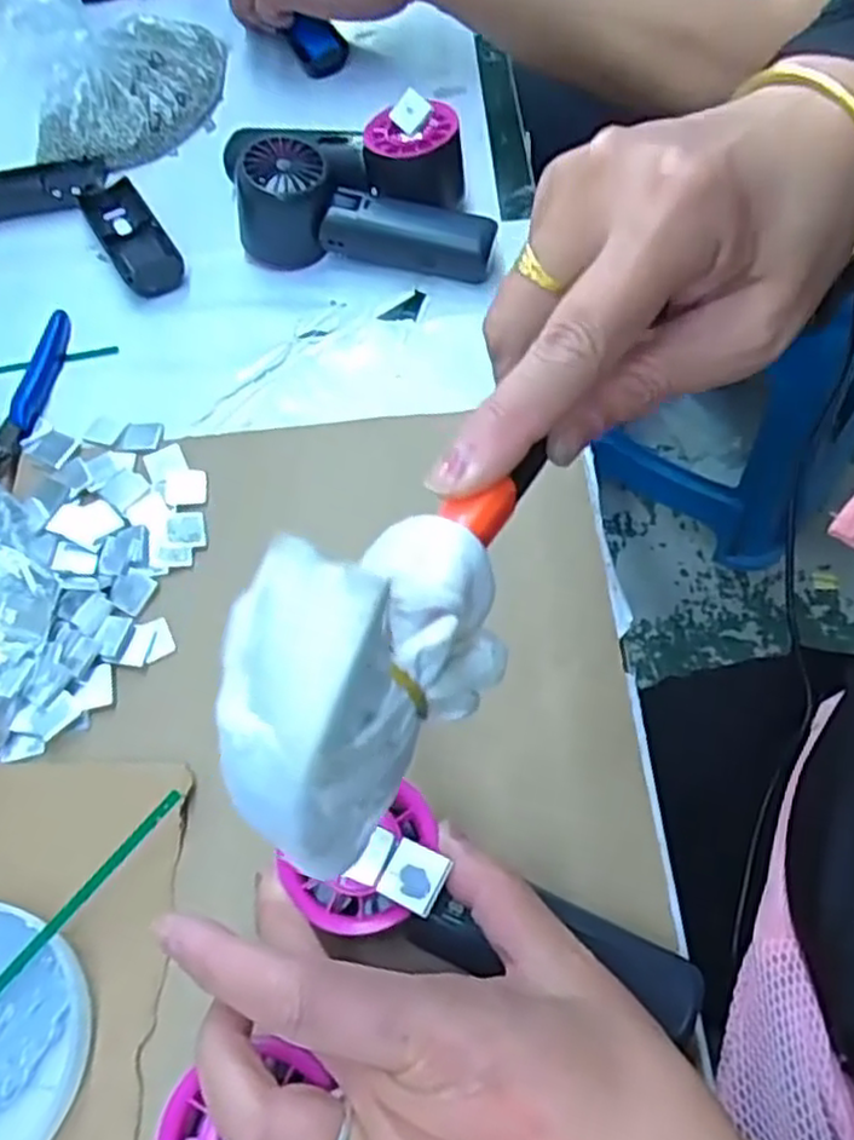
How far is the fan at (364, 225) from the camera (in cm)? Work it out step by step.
Edge pixels: (237, 205), (496, 223)
Physical size ~ 15.6 cm
Size in pixels = sqrt((496 - 237)**2 + (223 - 205)**2) = 260 px
Focal length ~ 820 px
Depth = focal length * physical size / size in pixels = 820 * 15.6 / 260 = 49.2 cm
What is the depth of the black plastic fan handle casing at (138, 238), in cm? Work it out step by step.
Edge pixels: (103, 188), (169, 293)
Physical size ~ 7.9 cm
Size in pixels = sqrt((169 - 103)**2 + (293 - 188)**2) = 124 px
Depth = focal length * physical size / size in pixels = 820 * 7.9 / 124 = 52.2 cm
